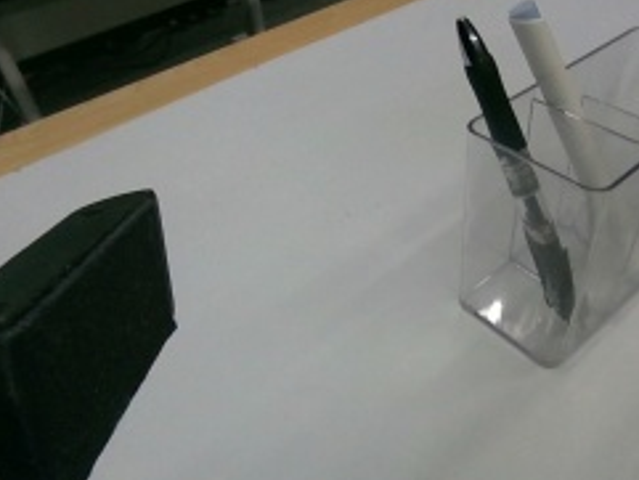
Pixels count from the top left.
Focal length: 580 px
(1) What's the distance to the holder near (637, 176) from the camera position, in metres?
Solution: 0.190 metres
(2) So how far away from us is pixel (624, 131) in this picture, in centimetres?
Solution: 25.0 centimetres
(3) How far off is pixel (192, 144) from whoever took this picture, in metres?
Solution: 0.424 metres
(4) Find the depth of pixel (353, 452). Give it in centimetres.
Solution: 23.5 centimetres
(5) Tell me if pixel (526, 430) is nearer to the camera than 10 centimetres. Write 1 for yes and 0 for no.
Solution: 0
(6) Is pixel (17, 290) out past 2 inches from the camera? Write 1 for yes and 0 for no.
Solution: 1
